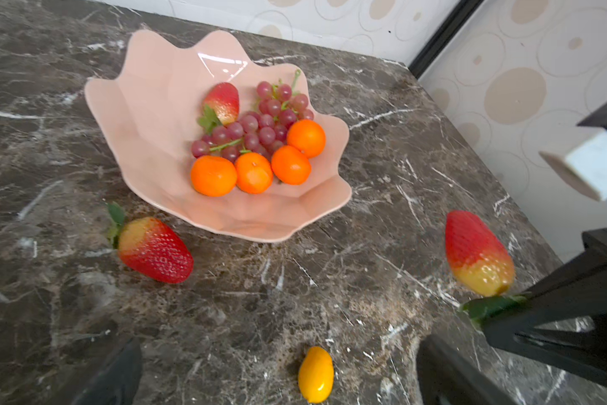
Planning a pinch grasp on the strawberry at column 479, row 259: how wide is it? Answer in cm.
Around 3.7 cm across.
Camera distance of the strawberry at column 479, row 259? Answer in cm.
18.5 cm or so.
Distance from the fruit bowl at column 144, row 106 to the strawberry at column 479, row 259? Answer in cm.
Just about 30.5 cm.
